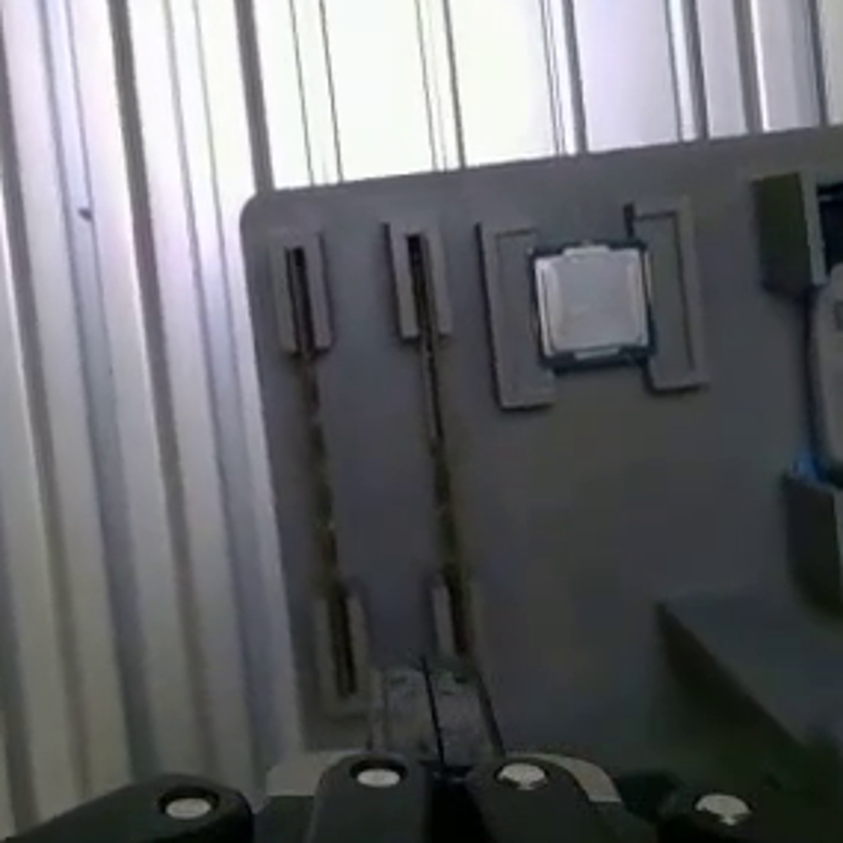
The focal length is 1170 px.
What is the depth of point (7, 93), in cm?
36.9
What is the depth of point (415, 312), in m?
0.347
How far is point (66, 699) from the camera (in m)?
0.373
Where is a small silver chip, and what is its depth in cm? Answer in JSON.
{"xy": [590, 288], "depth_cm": 35.3}
